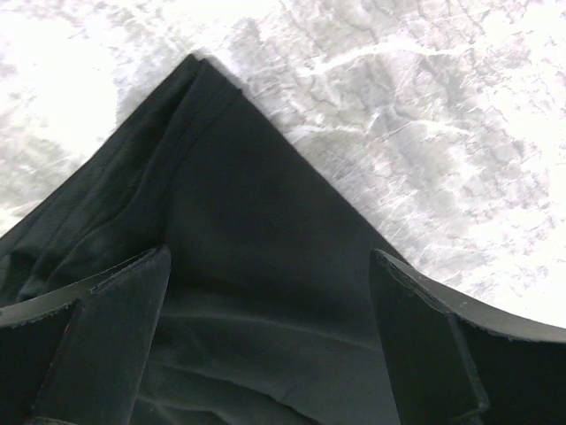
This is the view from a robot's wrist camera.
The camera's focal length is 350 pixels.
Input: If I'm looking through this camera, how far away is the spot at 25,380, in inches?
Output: 2.6 in
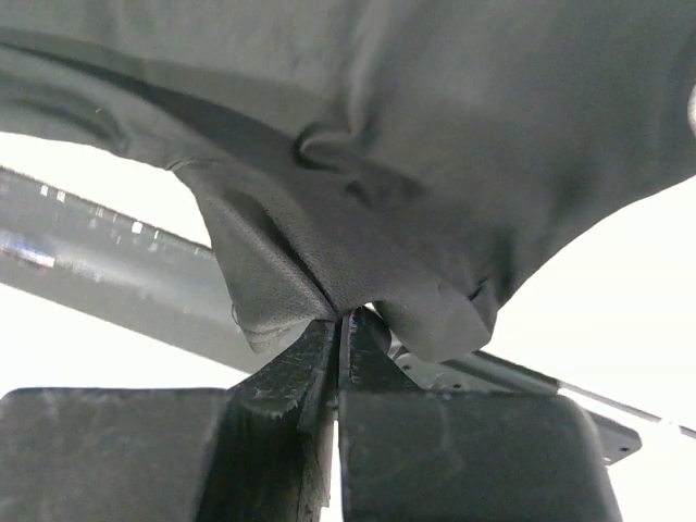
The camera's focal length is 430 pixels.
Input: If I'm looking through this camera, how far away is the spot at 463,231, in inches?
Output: 8.9 in
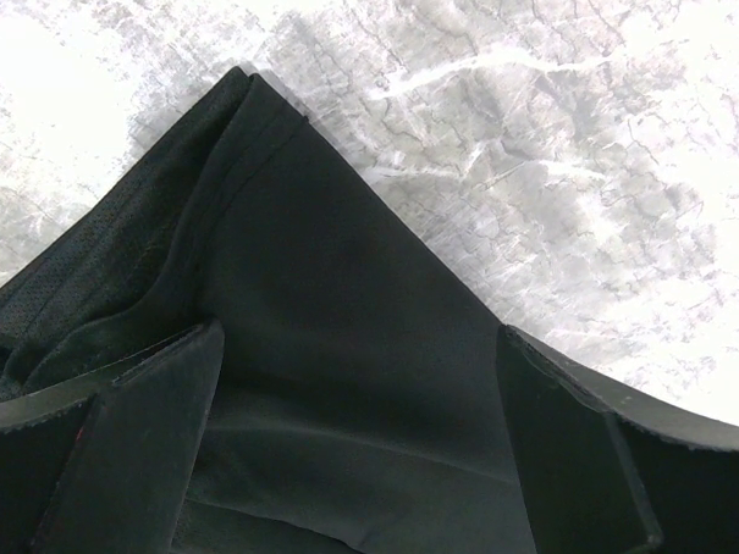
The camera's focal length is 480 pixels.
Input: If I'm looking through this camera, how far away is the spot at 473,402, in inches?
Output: 7.2 in
